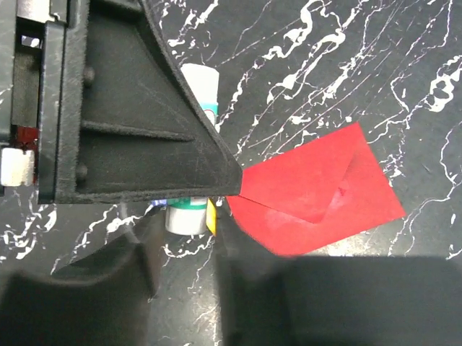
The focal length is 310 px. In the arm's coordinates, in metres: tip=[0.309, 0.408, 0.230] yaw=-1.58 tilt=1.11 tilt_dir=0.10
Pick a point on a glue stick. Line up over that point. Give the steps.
Glue stick: at (184, 223)
Where the gripper would land: (186, 213)
Error right in the picture ~ 0.001 m
Error up in the picture ~ -0.006 m
Picture right, in the arm's axes = (cos(yaw), sin(yaw)) = (cos(-1.58), sin(-1.58)) = (-0.009, -1.000)
Picture up, in the arm's axes = (-sin(yaw), cos(yaw)) = (1.000, -0.009)
Move = error right * picture right + error up * picture up = 0.001 * (-0.009, -1.000) + (-0.006) * (1.000, -0.009) = (-0.006, -0.001) m
Goal = tip + move = (0.309, 0.408) + (-0.006, -0.001) = (0.303, 0.407) m
Length of the move = sqrt((-0.006)**2 + (-0.001)**2) = 0.006 m
Already lined up (within 0.02 m)? 0.006 < 0.02, so yes
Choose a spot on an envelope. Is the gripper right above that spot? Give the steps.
Envelope: at (316, 196)
Where the gripper would land: (186, 213)
Error right in the picture ~ 0.088 m
Error up in the picture ~ 0.035 m
Picture right, in the arm's axes = (cos(yaw), sin(yaw)) = (cos(-1.58), sin(-1.58)) = (-0.009, -1.000)
Picture up, in the arm's axes = (-sin(yaw), cos(yaw)) = (1.000, -0.009)
Move = error right * picture right + error up * picture up = 0.088 * (-0.009, -1.000) + 0.035 * (1.000, -0.009) = (0.034, -0.088) m
Goal = tip + move = (0.309, 0.408) + (0.034, -0.088) = (0.343, 0.320) m
Length of the move = sqrt(0.034**2 + (-0.088)**2) = 0.094 m
Lined up (within 0.02 m)? 0.094 >= 0.02, so no
